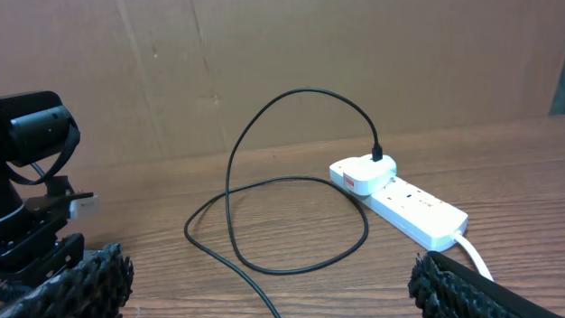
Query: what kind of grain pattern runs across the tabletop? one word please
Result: wood
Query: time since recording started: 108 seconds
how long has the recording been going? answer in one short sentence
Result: it's been going for 108 seconds.
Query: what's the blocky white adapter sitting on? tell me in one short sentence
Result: it's sitting on a white power strip.
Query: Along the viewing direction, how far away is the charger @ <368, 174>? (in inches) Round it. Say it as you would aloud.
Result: Fifteen inches.
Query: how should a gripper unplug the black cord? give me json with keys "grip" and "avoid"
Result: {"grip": "hold the stiff plug end and pull straight out", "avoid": "yanking on the loose cord"}
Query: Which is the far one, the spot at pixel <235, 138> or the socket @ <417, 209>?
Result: The spot at pixel <235, 138>.
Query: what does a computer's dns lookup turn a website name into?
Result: an ip address
